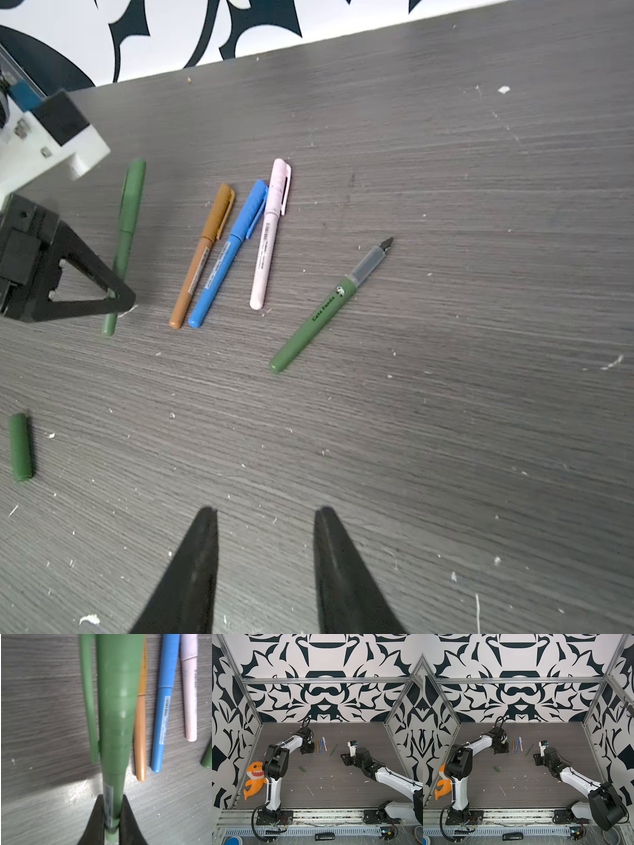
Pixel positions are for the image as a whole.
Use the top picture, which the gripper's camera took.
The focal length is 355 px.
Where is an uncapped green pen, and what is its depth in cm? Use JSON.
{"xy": [326, 313], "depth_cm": 25.0}
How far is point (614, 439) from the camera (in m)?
0.172
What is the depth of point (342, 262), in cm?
27.1
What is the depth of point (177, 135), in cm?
43.8
